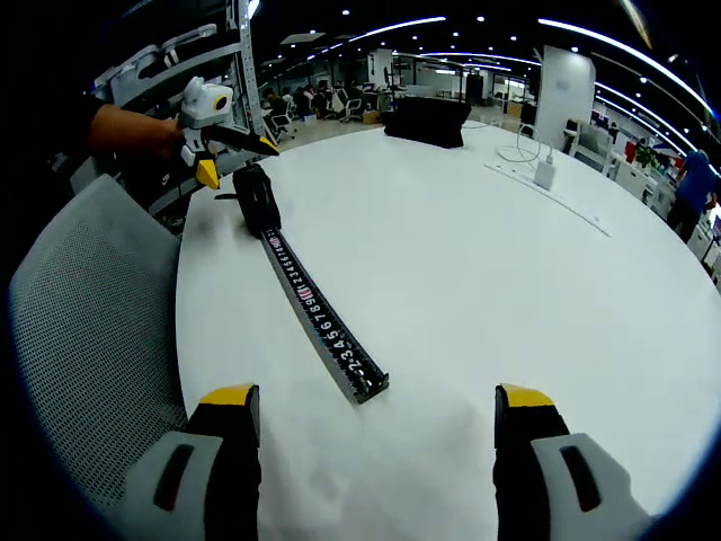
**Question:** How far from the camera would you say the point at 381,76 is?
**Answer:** That's 4159 mm.

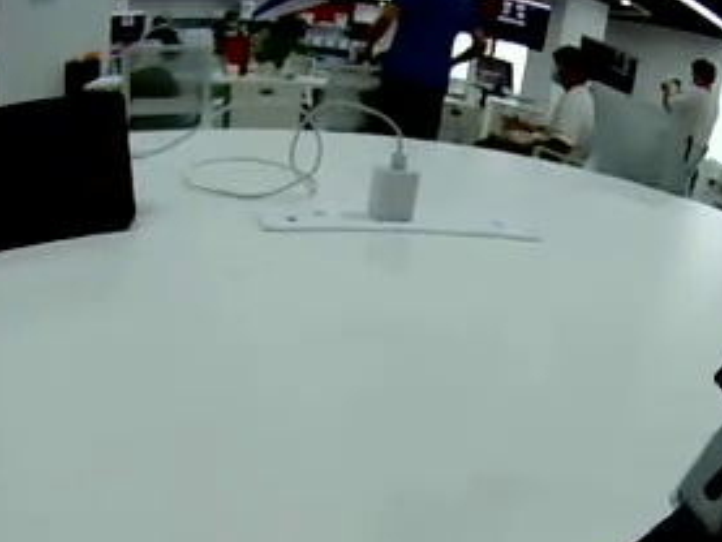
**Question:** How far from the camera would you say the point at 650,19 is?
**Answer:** That's 5901 mm.

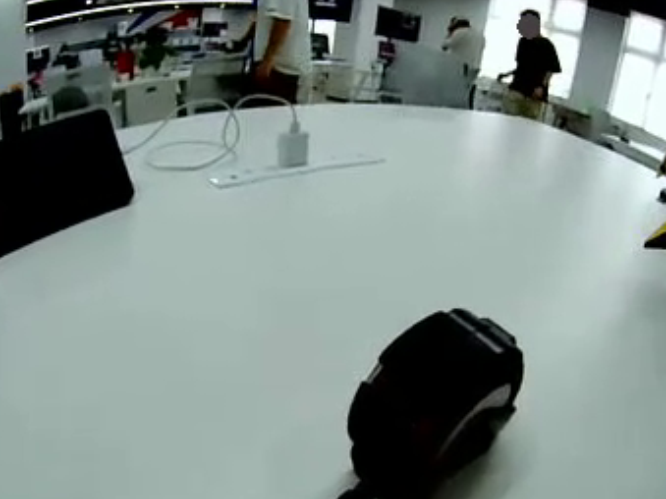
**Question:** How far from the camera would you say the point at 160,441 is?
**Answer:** That's 203 mm.

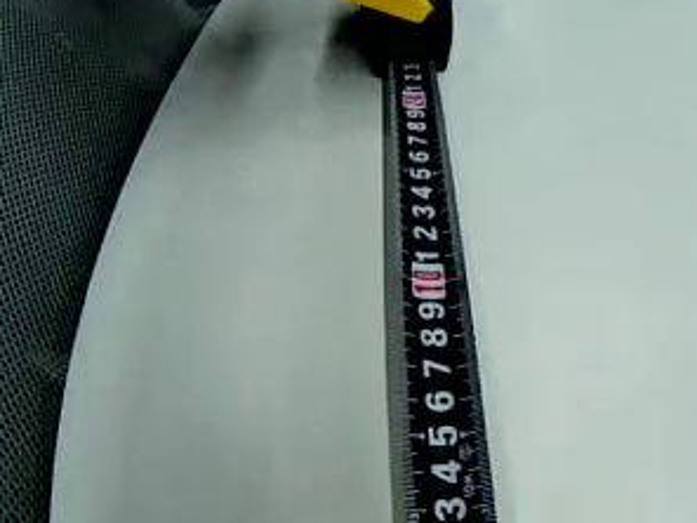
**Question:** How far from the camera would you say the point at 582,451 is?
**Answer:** That's 123 mm.

